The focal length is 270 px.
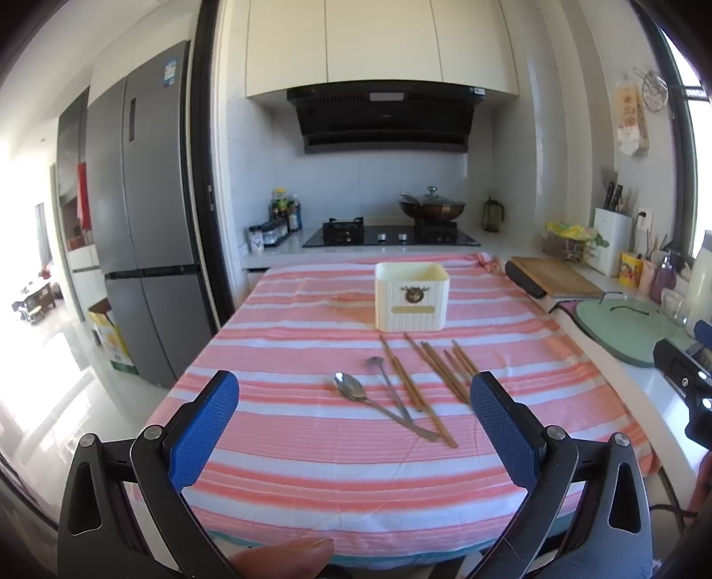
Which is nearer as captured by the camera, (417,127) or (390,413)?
(390,413)

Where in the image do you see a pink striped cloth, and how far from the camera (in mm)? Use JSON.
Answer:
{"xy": [289, 446], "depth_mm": 340}

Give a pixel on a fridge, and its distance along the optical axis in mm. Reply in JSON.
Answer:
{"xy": [138, 209], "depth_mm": 932}

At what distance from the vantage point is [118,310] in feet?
3.90

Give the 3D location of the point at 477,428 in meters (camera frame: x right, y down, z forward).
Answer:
(0.183, 0.198, 0.343)

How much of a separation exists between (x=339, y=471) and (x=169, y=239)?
44.60 inches

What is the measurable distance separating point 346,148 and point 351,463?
1.41m

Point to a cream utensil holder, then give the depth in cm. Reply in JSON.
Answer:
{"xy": [412, 296], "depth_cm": 57.0}

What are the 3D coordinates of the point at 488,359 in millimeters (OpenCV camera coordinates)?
(270, 129, 493)

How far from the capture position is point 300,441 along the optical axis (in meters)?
0.35

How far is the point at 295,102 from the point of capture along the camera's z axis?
1004 mm

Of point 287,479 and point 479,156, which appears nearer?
point 287,479

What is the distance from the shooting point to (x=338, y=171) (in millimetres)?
1434

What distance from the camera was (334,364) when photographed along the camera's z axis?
513mm

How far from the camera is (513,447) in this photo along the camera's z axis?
2.64 inches

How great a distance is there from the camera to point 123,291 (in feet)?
3.69

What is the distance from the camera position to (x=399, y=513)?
0.781ft

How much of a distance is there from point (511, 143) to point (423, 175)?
21.18 inches

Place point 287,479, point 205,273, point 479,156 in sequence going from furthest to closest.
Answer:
1. point 479,156
2. point 205,273
3. point 287,479

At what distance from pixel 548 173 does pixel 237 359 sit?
51.92 inches
